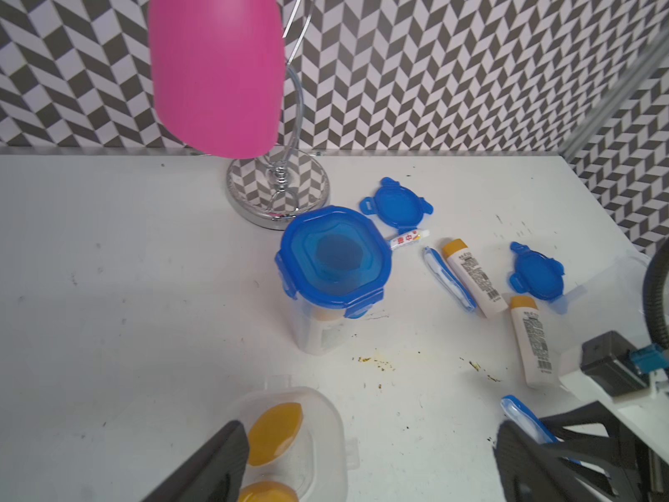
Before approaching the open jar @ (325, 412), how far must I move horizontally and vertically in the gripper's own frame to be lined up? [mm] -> 36 millimetres left; 168 millimetres down
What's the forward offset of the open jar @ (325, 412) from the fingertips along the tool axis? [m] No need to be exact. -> ~0.14 metres
